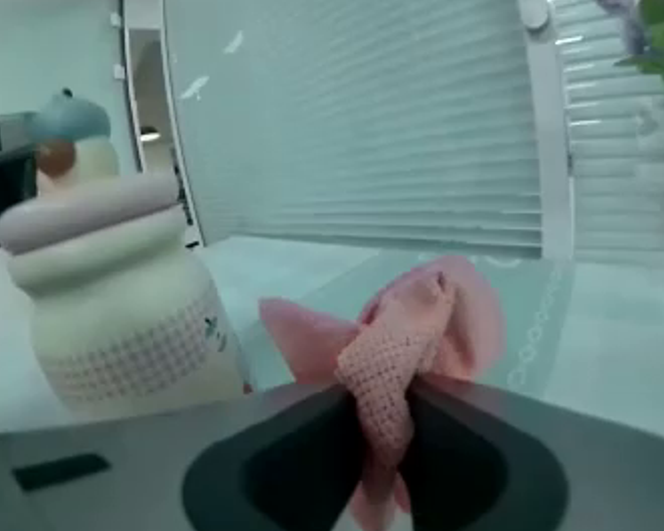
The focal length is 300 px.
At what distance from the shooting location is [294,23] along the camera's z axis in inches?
18.61

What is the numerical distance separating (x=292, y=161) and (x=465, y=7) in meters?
0.437

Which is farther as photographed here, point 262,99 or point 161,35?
point 161,35

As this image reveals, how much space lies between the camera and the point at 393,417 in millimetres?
93

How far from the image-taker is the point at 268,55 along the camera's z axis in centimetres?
55.2

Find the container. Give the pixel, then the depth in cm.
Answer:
[113,302], 8.2 cm

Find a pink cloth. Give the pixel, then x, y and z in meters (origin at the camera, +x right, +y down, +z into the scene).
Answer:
(397, 340), at (0.021, 0.025, 0.098)

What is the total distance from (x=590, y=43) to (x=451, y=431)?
15.03 inches

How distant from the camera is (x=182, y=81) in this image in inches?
34.66

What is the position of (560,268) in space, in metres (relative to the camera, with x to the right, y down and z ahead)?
(0.258, 0.011, 0.289)

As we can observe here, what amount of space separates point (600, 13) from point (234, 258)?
72.5 centimetres

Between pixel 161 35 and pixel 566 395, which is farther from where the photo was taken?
pixel 161 35

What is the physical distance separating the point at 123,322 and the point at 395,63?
0.454 m

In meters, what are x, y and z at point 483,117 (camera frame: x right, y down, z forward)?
(0.190, -0.186, 0.323)

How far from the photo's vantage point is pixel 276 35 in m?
0.516

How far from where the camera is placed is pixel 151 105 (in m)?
1.992

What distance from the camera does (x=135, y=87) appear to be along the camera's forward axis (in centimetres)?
179.9

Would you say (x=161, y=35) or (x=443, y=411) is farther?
(x=161, y=35)

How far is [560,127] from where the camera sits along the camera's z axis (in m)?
0.251
